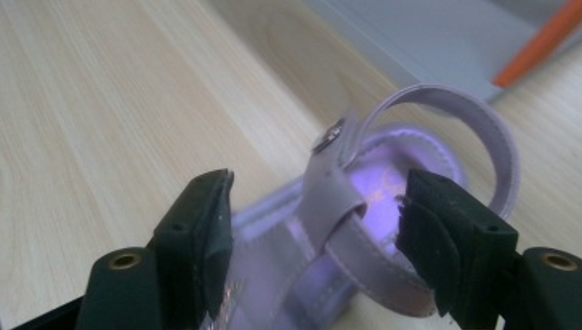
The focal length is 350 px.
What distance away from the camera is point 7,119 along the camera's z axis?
195 millimetres

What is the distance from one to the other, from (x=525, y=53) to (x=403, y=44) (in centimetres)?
6.2

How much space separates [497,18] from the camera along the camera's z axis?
0.713 ft

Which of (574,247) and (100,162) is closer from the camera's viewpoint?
(574,247)

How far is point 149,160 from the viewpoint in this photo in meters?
0.18

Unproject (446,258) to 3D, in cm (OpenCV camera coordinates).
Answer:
(3.4, 2.1, 7.7)

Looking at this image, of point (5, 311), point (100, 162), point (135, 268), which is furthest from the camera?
point (100, 162)

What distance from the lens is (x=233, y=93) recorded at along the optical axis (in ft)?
0.66

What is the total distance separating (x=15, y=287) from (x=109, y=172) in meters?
0.06

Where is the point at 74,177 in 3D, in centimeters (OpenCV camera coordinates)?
(-11.1, 0.6, 17.6)

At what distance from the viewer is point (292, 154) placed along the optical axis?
0.18 meters

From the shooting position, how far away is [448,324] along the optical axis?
140 millimetres

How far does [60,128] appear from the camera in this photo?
0.627 ft

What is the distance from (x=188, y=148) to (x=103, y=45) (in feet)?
0.34

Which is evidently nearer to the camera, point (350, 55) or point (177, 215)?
point (177, 215)

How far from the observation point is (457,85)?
0.619 ft

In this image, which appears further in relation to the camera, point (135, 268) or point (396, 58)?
point (396, 58)

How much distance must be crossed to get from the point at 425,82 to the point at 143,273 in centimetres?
17.5

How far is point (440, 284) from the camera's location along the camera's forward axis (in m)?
0.08

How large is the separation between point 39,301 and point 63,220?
3.7 cm

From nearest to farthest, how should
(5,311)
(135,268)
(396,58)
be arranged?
1. (135,268)
2. (5,311)
3. (396,58)

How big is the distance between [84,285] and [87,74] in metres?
0.13

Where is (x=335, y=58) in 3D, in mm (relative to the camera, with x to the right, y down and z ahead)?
(27, -65, 213)
